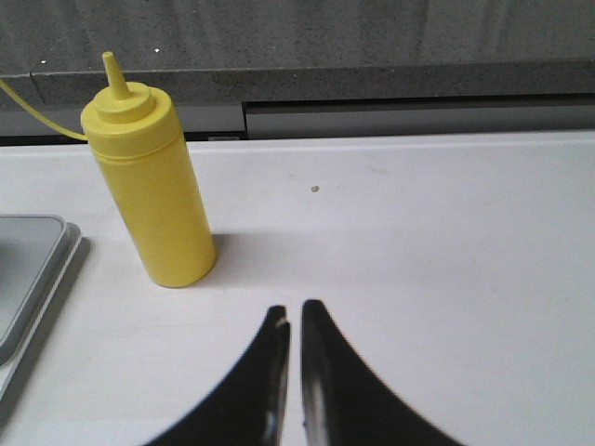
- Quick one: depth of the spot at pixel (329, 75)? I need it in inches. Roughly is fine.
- approx. 19 inches
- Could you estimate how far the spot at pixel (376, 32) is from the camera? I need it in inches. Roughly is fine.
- approx. 21 inches
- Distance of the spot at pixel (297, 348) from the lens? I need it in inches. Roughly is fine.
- approx. 4 inches
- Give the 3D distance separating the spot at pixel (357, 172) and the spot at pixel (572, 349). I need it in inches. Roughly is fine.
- approx. 10 inches
